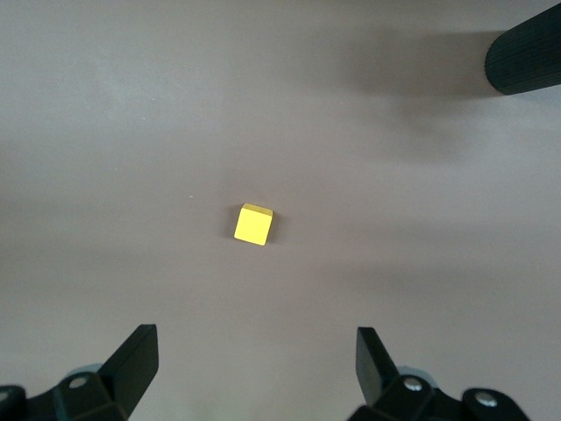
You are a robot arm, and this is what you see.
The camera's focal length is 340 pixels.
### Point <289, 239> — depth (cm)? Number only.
57.9

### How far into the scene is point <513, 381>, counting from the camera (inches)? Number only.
24.9

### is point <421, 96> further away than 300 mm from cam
Yep.

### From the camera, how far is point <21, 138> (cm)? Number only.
54.7

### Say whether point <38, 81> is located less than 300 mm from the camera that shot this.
Nope.

